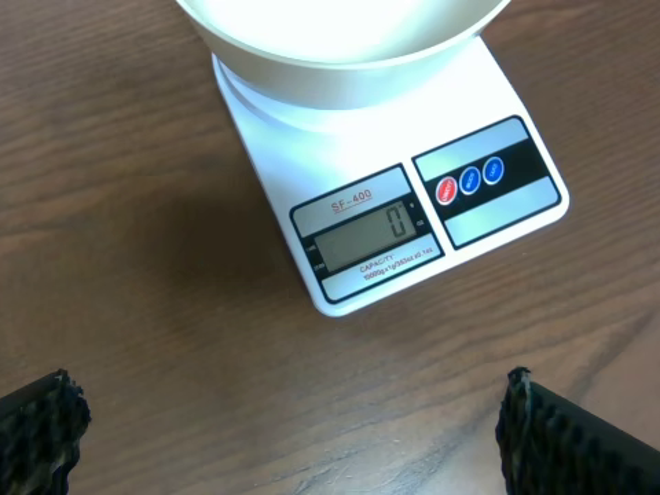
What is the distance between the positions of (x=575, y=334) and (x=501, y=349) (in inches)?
1.62

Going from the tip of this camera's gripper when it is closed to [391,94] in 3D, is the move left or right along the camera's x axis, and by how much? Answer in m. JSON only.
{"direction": "right", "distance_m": 0.035}

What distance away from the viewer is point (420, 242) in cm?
24.1

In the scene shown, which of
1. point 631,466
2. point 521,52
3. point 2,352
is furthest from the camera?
point 521,52

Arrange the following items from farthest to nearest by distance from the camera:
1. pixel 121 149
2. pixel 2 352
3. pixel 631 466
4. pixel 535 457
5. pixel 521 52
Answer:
pixel 521 52 > pixel 121 149 > pixel 2 352 > pixel 535 457 > pixel 631 466

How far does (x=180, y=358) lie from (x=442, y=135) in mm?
187

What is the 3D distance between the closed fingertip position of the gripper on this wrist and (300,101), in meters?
0.15

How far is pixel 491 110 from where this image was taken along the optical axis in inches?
10.08

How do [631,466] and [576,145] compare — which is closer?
[631,466]

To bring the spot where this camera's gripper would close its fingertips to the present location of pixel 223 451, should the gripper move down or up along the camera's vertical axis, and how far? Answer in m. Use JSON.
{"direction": "down", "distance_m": 0.071}

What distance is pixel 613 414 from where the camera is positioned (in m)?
0.24

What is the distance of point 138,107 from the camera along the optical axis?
27.0 cm

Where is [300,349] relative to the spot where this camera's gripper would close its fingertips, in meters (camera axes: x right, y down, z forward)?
(-0.008, 0.021, 0.144)

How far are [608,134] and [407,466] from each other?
0.741ft

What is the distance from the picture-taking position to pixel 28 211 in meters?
0.25

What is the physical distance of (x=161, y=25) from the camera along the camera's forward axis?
286 millimetres

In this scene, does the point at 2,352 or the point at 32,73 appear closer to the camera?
the point at 2,352

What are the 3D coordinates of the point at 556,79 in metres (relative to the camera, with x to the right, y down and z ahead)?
(0.140, -0.105, 0.288)

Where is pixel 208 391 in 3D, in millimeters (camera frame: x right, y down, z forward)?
(-64, 76, 231)

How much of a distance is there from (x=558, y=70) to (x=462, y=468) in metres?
0.24

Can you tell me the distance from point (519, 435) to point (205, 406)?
175 millimetres

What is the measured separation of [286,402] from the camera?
232 mm

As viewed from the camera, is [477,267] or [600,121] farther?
[600,121]

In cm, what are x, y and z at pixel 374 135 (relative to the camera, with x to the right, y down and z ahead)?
(2.4, -6.1, 24.8)

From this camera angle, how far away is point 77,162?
25.9 centimetres

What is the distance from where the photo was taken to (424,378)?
0.782ft

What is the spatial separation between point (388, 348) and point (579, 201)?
0.14 meters
